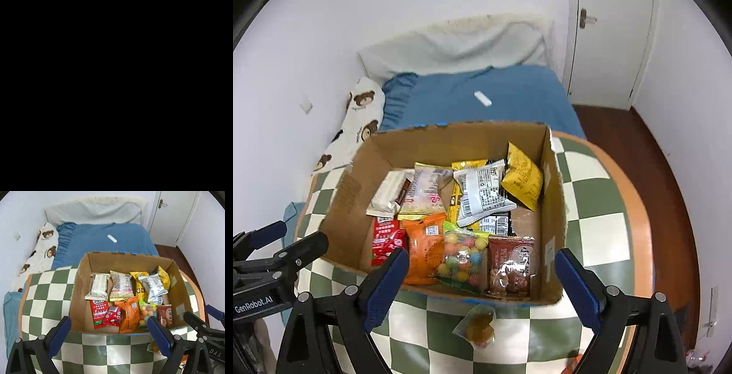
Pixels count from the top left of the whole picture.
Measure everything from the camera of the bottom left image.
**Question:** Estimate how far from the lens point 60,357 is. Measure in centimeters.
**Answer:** 21.3 centimeters.

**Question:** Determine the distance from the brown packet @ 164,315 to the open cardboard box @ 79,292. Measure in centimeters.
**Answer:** 27.9 centimeters.

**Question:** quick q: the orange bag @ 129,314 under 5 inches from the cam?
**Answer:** No.

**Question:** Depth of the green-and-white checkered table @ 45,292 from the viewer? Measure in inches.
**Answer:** 12.7 inches.

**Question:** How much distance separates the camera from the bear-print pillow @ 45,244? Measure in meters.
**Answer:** 0.860 meters.

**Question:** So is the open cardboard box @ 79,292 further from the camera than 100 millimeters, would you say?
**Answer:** Yes.

